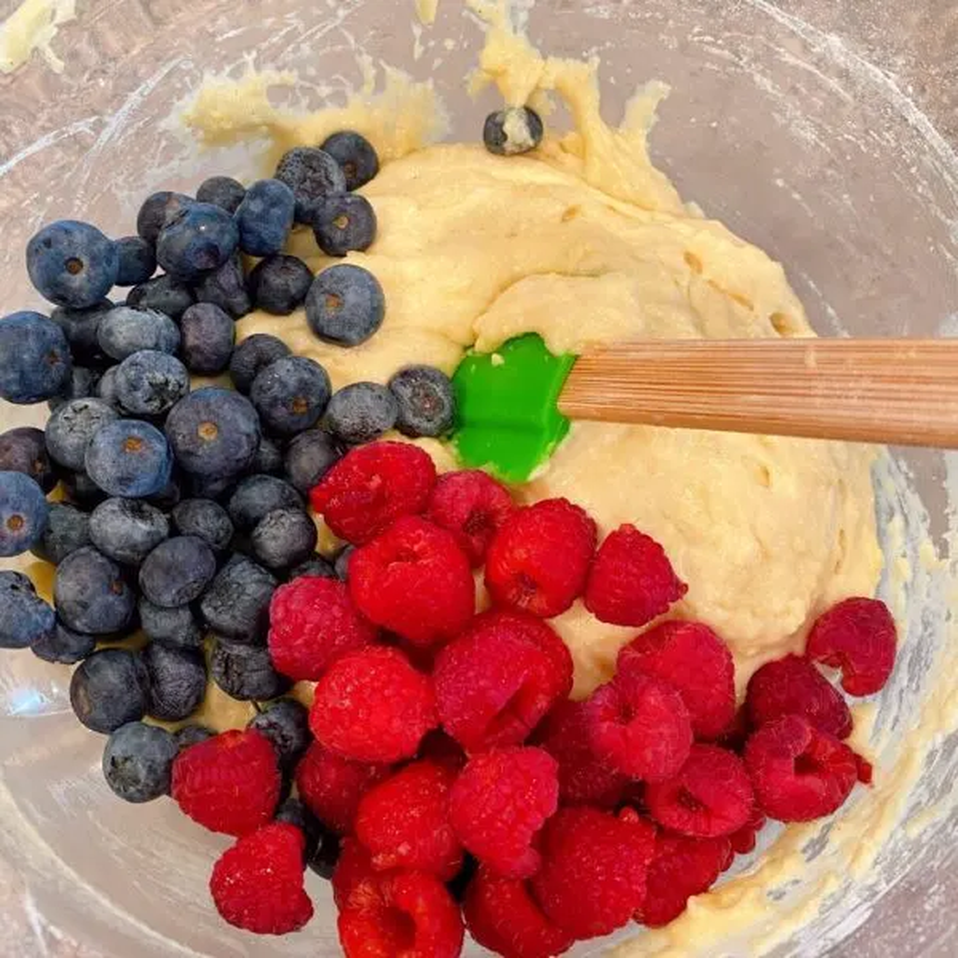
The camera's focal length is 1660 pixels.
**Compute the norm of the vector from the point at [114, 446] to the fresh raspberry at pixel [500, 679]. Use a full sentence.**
The point at [114, 446] and the fresh raspberry at pixel [500, 679] sit about 7.6 cm from each other.

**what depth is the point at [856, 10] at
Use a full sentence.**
The z-distance from the camera to the point at [856, 10] is 34.6 cm.

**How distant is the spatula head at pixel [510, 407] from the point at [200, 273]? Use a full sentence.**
The distance of the point at [200, 273] from the spatula head at pixel [510, 407] is about 6.2 cm.

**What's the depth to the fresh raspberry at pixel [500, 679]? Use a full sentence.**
Looking through the camera, the fresh raspberry at pixel [500, 679] is about 26.6 cm away.

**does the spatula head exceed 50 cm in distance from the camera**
no

